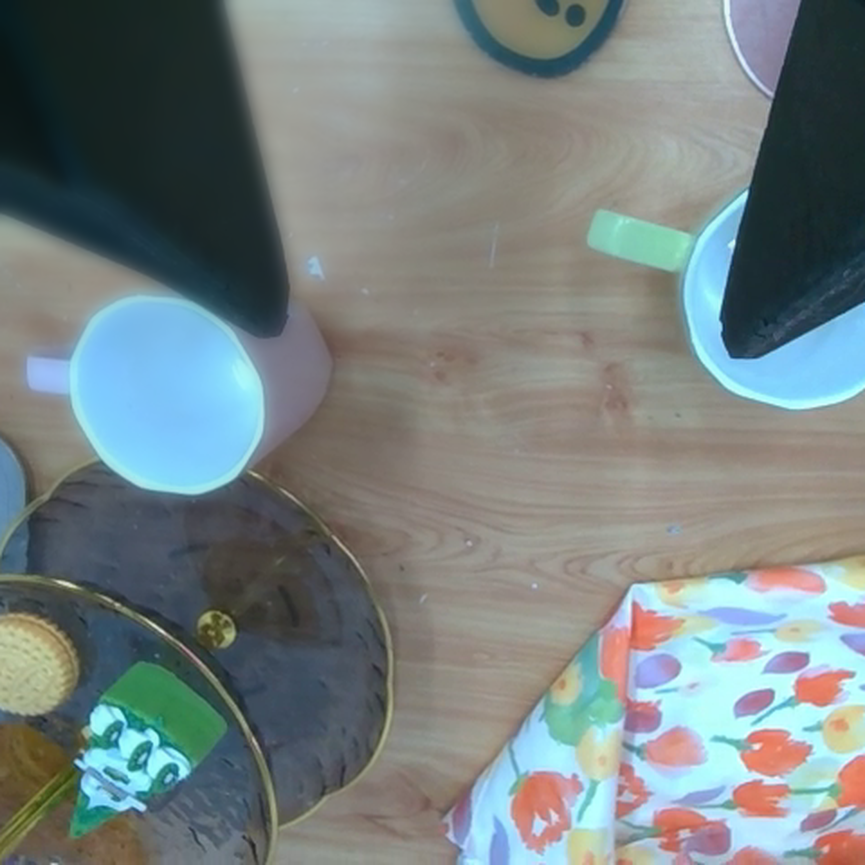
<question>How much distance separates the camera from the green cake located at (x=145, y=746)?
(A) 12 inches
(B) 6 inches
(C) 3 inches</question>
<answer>(A)</answer>
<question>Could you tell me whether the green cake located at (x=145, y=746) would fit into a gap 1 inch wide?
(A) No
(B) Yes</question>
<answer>(A)</answer>
